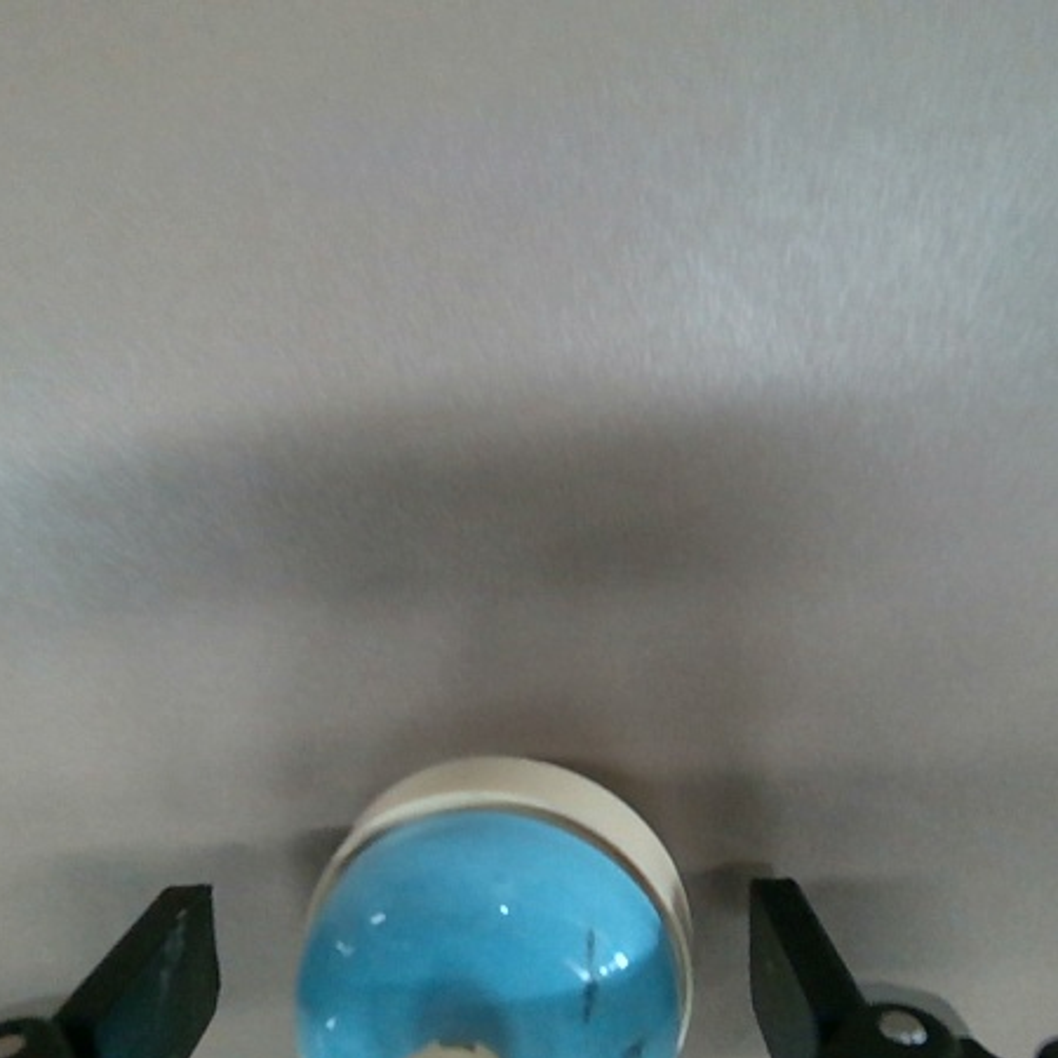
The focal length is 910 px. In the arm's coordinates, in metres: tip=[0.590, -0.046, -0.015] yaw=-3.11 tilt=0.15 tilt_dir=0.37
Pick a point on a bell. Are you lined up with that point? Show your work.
Bell: pixel (490, 953)
Where the gripper would land: (481, 899)
Gap right in the image ≈ 0.009 m
Gap up in the image ≈ 0.015 m, after correcting for the viewing angle (in raw pixels, the point is below the landing spot)
Image right, in the arm's axes = (cos(yaw), sin(yaw)) = (cos(-3.11), sin(-3.11)) = (-1.000, -0.032)
Image up, in the arm's axes = (-sin(yaw), cos(yaw)) = (0.032, -1.000)
Move = gap right · image right + gap up · image up = 0.009 · (-1.000, -0.032) + 0.015 · (0.032, -1.000) = (-0.009, -0.015) m
Goal = tip + move = (0.590, -0.046) + (-0.009, -0.015) = (0.581, -0.061) m
Distance to move = √((-0.009)² + (-0.015)²) = 0.017 m
Lined up (within 0.02 m)? 0.017 < 0.02, so yes
